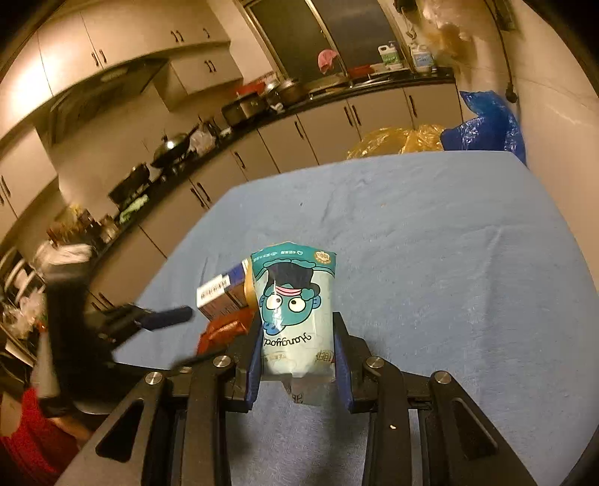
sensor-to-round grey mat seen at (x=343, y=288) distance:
round grey mat not found
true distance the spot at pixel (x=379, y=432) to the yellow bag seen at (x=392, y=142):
97 cm
